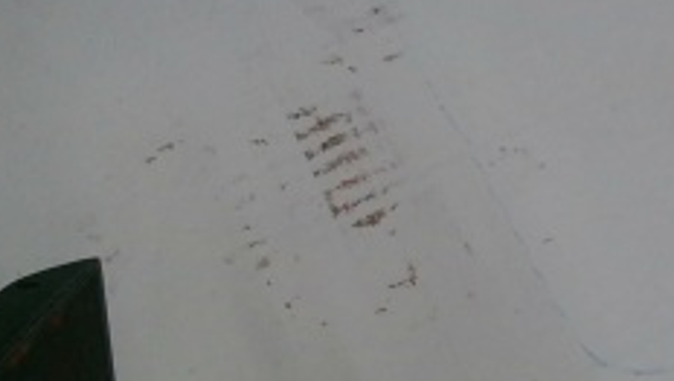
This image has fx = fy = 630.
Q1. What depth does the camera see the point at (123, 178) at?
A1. About 29.7 centimeters.

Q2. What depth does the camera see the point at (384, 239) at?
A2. About 29.2 centimeters.

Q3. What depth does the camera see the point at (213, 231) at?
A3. About 28.8 centimeters.

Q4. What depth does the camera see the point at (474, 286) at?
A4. About 28.4 centimeters.

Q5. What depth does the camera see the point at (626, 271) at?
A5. About 29.3 centimeters.

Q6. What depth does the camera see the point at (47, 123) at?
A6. About 30.8 centimeters.

